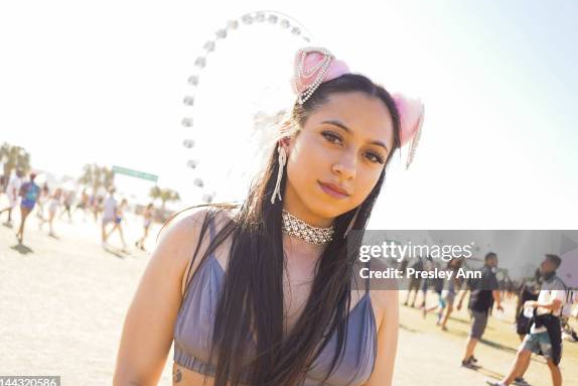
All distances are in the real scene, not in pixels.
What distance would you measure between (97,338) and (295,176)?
529 cm

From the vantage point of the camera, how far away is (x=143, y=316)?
1610 mm

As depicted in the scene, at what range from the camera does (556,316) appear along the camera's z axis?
258 inches

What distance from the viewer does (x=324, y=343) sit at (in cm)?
173

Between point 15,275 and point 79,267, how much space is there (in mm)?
2769

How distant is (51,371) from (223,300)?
3715mm

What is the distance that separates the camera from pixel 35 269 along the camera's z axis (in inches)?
367

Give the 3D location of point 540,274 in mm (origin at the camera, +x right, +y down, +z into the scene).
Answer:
(3526, 1143, 6700)

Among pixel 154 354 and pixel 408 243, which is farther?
pixel 408 243

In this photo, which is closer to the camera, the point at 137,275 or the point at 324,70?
the point at 324,70

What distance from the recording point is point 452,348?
10.6m

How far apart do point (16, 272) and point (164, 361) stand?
8202 mm

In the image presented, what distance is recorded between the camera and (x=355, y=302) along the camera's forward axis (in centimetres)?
190

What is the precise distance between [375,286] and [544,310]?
5.75m

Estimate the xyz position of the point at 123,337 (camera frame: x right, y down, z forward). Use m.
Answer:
(-0.56, 0.49, 1.62)

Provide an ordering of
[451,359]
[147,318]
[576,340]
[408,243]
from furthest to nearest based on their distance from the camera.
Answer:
[451,359] > [576,340] > [408,243] > [147,318]

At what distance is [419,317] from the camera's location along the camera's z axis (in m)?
15.0

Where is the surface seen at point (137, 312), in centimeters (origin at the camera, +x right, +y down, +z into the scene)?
(-51, 40, 161)

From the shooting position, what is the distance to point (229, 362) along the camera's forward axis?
5.30 feet

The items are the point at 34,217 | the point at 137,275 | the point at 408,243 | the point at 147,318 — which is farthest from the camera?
the point at 34,217

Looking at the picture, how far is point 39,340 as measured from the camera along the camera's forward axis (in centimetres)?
531

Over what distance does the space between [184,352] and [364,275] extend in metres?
0.76

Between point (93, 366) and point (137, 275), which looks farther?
point (137, 275)
